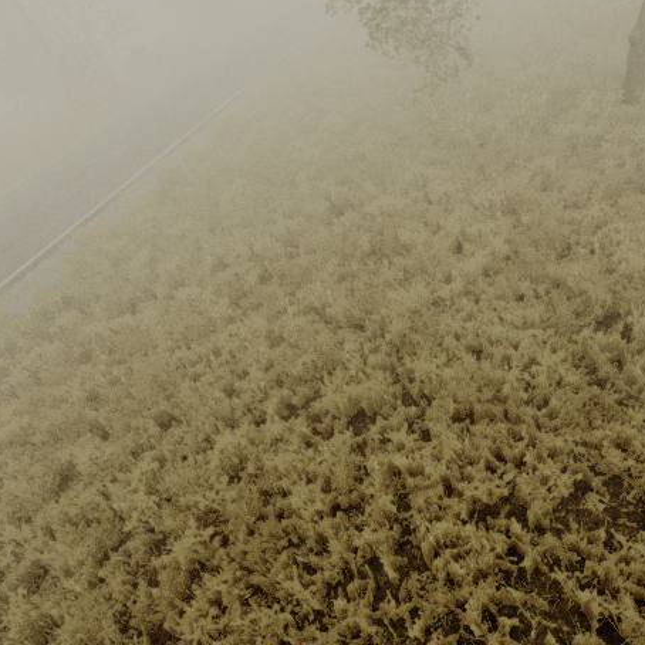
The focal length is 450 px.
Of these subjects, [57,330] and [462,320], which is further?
[57,330]

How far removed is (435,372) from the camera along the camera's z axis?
19.8ft

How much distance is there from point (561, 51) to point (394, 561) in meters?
14.1

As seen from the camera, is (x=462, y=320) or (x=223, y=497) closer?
(x=223, y=497)

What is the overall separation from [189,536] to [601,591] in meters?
4.23

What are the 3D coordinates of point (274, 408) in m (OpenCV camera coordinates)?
(-0.68, 1.23, 6.68)

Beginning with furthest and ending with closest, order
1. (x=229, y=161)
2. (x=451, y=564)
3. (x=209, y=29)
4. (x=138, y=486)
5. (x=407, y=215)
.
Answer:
(x=209, y=29) → (x=229, y=161) → (x=407, y=215) → (x=138, y=486) → (x=451, y=564)

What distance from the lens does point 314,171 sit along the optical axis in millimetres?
11558

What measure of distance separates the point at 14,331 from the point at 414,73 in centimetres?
1384

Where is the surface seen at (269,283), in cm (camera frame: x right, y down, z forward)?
(-102, -77, 882)

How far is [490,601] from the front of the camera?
171 inches

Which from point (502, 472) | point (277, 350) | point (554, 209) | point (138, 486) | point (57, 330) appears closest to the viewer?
point (502, 472)

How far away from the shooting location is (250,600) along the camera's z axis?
491 centimetres

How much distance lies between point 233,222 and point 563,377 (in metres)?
7.82

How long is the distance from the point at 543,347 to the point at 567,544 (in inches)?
94.7

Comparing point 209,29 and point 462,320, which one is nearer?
point 462,320

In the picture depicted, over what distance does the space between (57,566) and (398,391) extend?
15.4 feet

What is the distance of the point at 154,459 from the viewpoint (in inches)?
263

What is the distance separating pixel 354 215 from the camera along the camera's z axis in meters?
9.64

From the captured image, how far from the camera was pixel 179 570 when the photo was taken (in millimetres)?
5430

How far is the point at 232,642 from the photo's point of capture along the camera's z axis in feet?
15.0

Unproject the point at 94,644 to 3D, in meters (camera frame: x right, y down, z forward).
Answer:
(-2.40, 3.38, 5.02)
